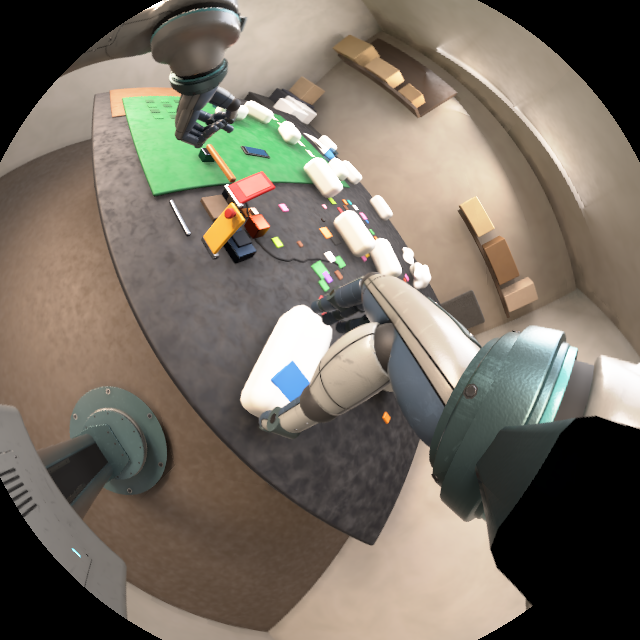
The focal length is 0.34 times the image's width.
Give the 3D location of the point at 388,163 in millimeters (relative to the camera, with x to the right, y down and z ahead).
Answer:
(837, -1913, 2049)

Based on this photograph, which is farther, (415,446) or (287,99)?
(287,99)

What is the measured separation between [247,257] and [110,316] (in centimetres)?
93.8

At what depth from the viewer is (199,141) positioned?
19.9 cm

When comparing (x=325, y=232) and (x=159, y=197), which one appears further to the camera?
(x=325, y=232)

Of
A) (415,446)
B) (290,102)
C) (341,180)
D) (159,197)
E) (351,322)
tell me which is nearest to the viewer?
(351,322)

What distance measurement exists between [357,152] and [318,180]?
6.297ft

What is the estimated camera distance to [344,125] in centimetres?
200.1

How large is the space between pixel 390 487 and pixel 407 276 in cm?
127.1

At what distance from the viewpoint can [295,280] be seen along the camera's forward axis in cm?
68.0

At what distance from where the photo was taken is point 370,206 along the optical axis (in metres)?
1.52

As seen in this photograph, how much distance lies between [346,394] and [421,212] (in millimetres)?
2750

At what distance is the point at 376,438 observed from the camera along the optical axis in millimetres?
660

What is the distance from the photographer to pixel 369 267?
41.69 inches

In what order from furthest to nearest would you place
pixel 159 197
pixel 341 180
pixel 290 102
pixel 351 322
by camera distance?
1. pixel 290 102
2. pixel 341 180
3. pixel 159 197
4. pixel 351 322

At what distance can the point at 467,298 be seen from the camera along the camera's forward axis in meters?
2.20

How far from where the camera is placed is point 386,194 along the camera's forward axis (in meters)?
2.28

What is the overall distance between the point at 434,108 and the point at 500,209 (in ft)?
4.57

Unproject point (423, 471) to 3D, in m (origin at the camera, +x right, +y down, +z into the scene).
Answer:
(0.871, 1.275, 1.347)

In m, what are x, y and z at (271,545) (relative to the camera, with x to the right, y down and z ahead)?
(-0.300, 1.397, 0.776)

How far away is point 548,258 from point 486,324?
126.8cm

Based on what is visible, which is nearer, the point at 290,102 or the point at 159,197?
the point at 159,197

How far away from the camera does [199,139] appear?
196 millimetres
